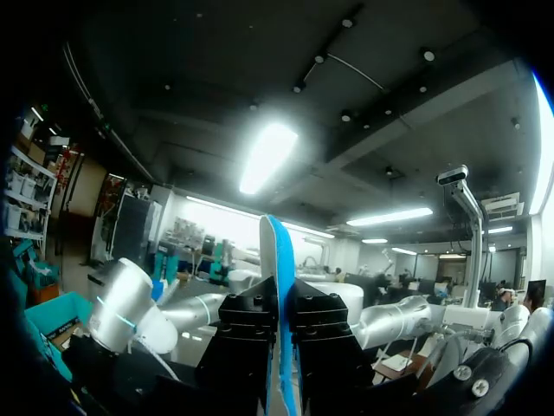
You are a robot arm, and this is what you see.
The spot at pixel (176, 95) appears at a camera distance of 7.2 ft.
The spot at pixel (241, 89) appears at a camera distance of 6.9 ft.
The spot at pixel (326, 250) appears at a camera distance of 20.3 ft.
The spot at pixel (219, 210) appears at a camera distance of 19.7 ft.
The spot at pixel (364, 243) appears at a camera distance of 20.5 ft.
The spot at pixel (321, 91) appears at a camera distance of 6.3 ft.
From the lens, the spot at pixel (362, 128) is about 6.9 ft away.
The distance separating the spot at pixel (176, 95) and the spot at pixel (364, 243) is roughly 22.9 ft.
